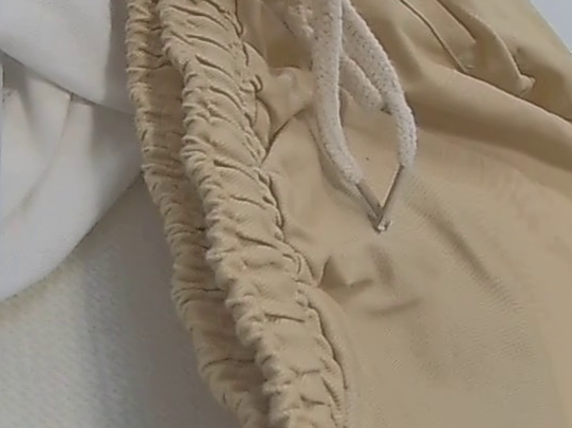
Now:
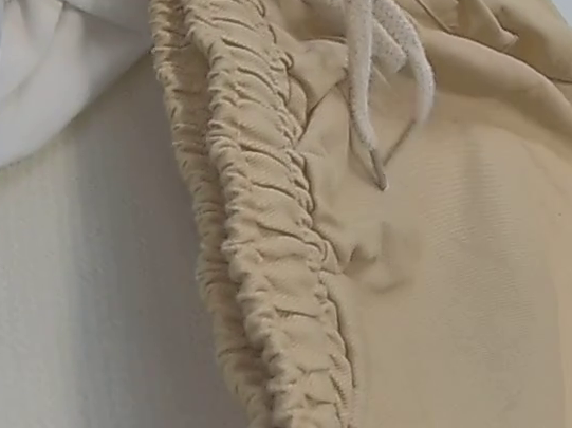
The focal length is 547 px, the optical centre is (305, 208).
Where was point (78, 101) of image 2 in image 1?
[92, 211]
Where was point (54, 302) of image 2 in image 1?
out of view
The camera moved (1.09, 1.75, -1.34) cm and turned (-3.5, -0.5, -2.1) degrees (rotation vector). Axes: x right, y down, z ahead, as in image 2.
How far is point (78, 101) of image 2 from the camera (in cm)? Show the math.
In image 1: (92, 211)
Lens distortion: too large to triangulate
Depth: about 12.5 cm
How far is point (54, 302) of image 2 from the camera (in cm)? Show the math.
In image 1: out of view, so can't triangulate
Depth: about 10.7 cm
